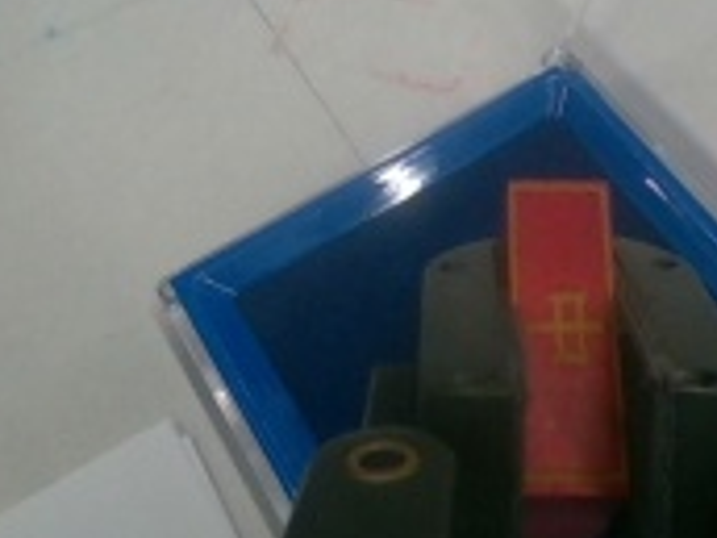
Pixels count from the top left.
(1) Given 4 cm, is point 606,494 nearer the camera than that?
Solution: no
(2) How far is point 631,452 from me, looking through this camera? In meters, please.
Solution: about 0.081 m
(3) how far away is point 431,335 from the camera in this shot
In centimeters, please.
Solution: about 8.7 cm
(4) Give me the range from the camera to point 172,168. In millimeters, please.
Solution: about 190 mm
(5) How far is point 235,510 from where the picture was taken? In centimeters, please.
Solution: about 15.3 cm
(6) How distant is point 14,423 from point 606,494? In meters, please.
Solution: about 0.120 m
